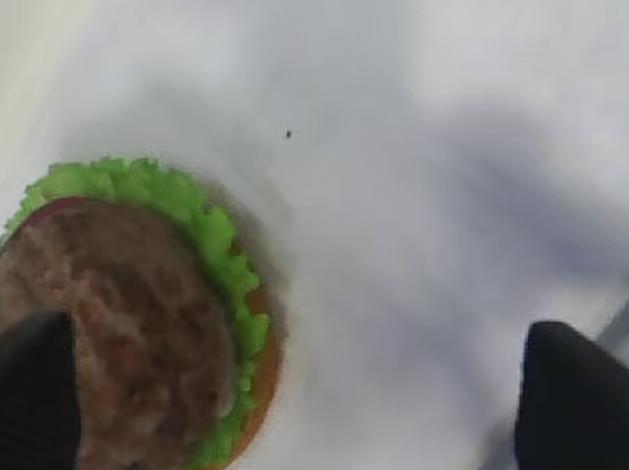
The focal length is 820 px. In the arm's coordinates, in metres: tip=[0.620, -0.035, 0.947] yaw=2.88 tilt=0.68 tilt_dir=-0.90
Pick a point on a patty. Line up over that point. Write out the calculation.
Patty: at (105, 261)
Spot straight below the gripper: (550, 286)
Gap right in the picture ~ -0.120 m
Gap up in the picture ~ 0.004 m
Picture right, in the arm's axes = (cos(yaw), sin(yaw)) = (cos(2.88), sin(2.88)) = (-0.966, 0.259)
Picture up, in the arm's axes = (-sin(yaw), cos(yaw)) = (-0.259, -0.966)
Move = gap right * picture right + gap up * picture up = -0.120 * (-0.966, 0.259) + 0.004 * (-0.259, -0.966) = (0.115, -0.035) m
Target = tip + move = (0.620, -0.035) + (0.115, -0.035) = (0.735, -0.070) m
Distance to move = sqrt(0.115**2 + (-0.035)**2) = 0.120 m
Lined up before the move (within 0.02 m)? 0.120 >= 0.02, so no
